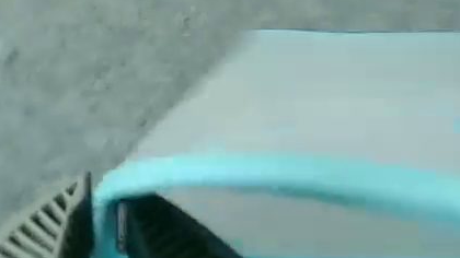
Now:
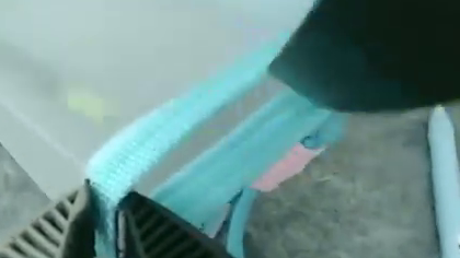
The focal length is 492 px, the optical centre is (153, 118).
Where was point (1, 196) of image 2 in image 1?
hidden
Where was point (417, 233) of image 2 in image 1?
out of view
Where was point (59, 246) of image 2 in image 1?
on the gripper
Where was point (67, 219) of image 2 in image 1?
on the gripper
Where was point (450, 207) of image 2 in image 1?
out of view
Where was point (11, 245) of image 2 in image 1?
on the gripper
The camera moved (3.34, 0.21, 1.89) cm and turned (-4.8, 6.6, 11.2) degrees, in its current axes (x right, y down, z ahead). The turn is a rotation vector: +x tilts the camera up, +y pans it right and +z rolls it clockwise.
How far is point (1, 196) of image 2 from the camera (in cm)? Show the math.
Same point in image 1: hidden, so can't triangulate
Depth by eye ≈ 20.6 cm
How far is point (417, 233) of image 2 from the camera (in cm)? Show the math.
Same point in image 1: out of view, so can't triangulate
Depth by eye ≈ 19.4 cm
